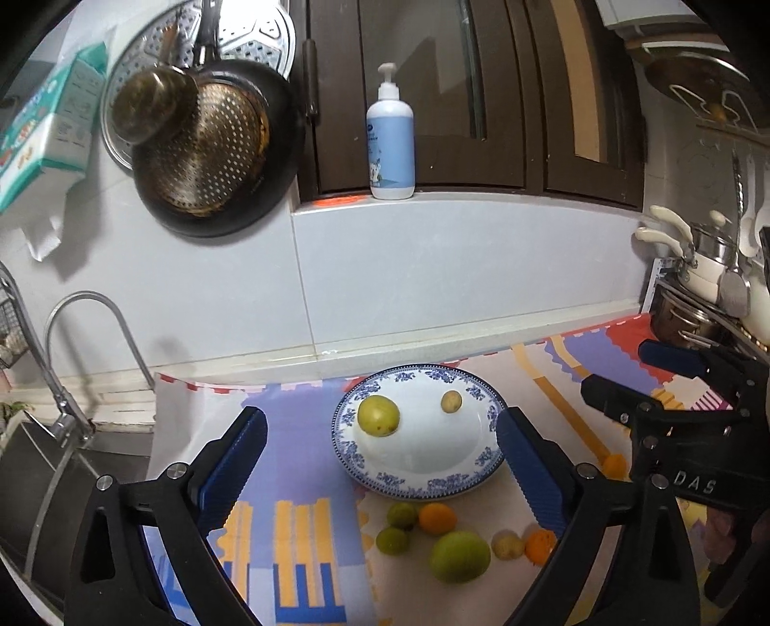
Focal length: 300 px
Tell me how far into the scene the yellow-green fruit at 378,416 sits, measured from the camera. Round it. 32 cm
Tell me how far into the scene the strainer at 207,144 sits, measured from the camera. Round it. 23 cm
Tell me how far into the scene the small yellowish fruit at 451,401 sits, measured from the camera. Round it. 35 cm
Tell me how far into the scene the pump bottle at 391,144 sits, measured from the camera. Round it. 31 cm
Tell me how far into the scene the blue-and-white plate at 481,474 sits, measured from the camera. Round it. 27 cm
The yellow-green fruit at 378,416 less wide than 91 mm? Yes
